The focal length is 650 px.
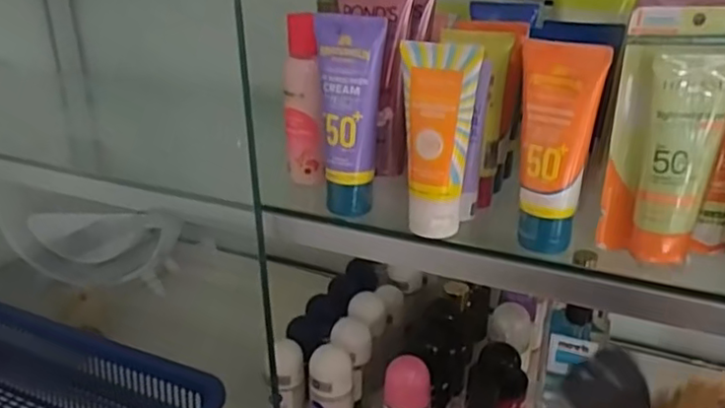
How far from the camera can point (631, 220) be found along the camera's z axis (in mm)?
388

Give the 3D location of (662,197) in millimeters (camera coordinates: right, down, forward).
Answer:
(172, -4, 371)

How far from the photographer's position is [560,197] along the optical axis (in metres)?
0.39

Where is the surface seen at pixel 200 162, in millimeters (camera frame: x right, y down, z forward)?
(-283, -73, 1126)

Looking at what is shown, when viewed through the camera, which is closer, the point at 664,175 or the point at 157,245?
the point at 664,175

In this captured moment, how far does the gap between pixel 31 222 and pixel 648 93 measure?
73.0cm

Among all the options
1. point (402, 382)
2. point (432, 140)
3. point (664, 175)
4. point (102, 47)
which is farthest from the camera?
point (102, 47)

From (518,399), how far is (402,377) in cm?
10.7

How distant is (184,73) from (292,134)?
0.64 metres

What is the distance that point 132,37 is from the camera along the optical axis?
1.01 meters

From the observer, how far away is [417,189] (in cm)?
42.1

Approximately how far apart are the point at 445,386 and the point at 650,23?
0.36m

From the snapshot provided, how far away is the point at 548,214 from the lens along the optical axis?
15.76 inches

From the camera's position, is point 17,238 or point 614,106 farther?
point 17,238

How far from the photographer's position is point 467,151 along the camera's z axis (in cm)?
41.6

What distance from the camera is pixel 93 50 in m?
0.96

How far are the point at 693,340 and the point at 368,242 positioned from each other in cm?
37.7

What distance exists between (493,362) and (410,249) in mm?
226

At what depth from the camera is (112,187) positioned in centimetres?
103.2

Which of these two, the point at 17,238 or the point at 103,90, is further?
the point at 103,90

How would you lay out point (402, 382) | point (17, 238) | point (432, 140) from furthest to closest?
point (17, 238)
point (402, 382)
point (432, 140)

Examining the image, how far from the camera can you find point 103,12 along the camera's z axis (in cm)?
96.3

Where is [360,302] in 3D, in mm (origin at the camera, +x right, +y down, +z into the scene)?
(-2, 98, 643)
